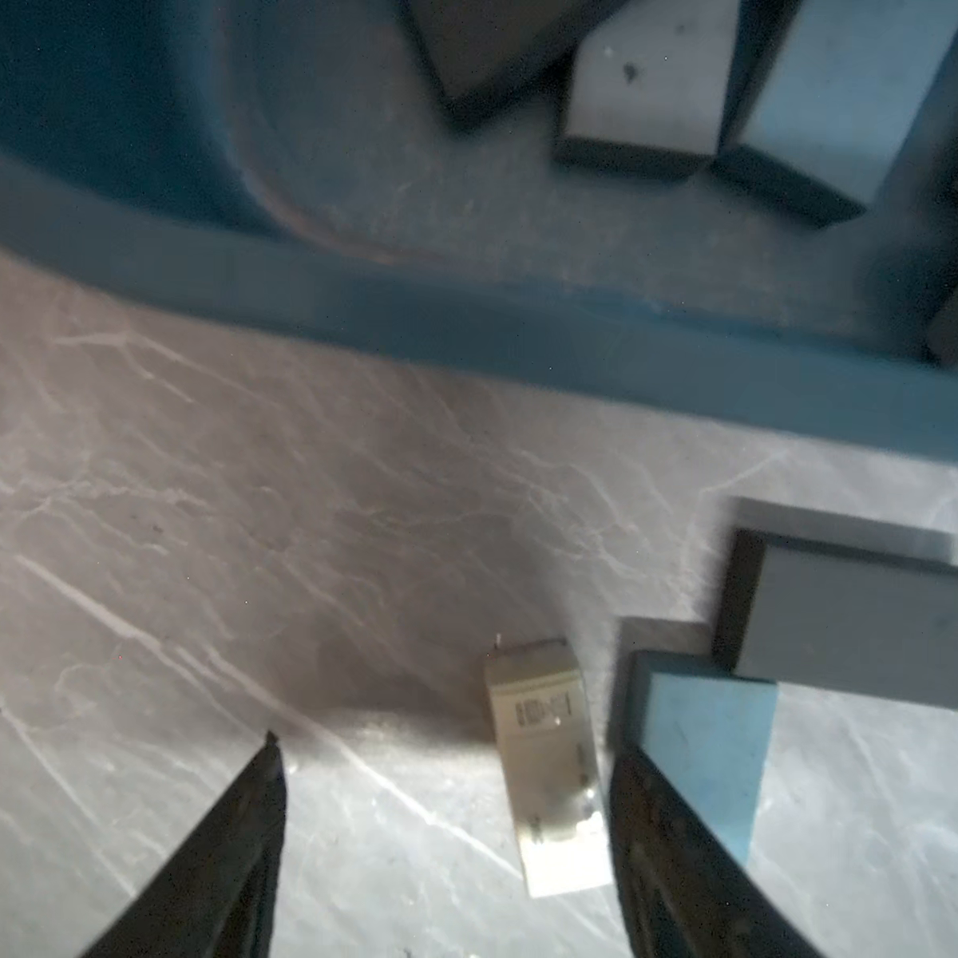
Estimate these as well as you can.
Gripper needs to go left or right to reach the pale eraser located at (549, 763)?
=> right
